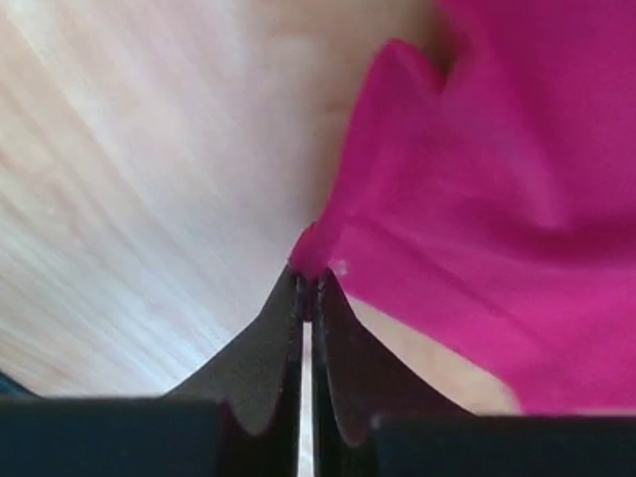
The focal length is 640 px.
The distance from the camera to the surface at (x=366, y=2) is 12.6 centimeters.
Seen from the camera, the surface at (x=100, y=354) lies at a depth of 23.4 centimeters.
The camera's distance to the surface at (x=435, y=358) is greater than its distance to the surface at (x=151, y=182) by 5.6 centimeters.
The z-distance from the camera to the surface at (x=610, y=349) is 20.2 centimeters.
The distance between the lens and the surface at (x=95, y=64) is 14.0 centimeters.
